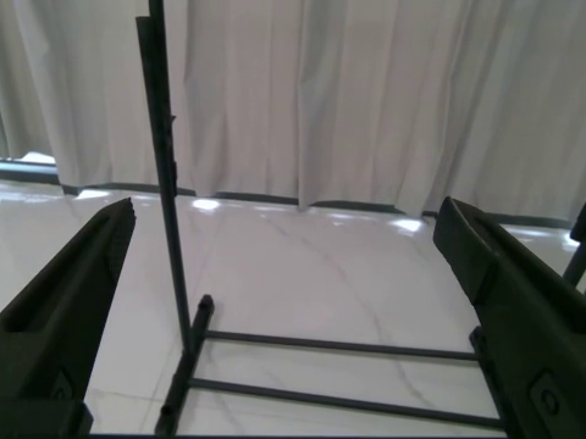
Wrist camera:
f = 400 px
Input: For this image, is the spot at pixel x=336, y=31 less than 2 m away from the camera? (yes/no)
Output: yes
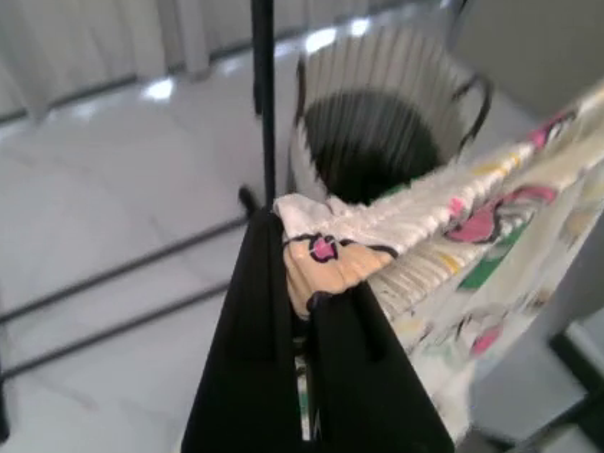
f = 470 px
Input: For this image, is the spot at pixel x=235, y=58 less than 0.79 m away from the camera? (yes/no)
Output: no
